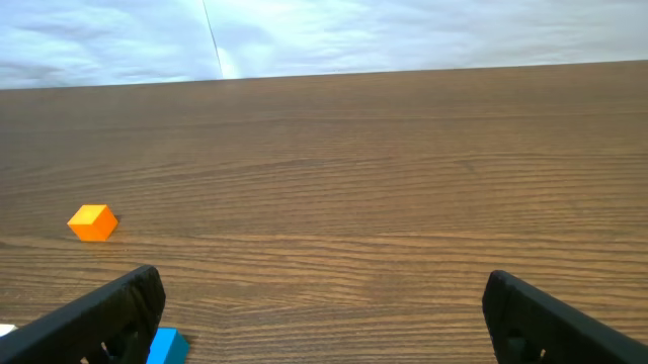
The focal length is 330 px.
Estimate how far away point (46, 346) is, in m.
0.06
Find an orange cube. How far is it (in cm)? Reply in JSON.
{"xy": [93, 221], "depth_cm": 32.0}
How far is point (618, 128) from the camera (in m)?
0.42
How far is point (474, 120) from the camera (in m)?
0.46
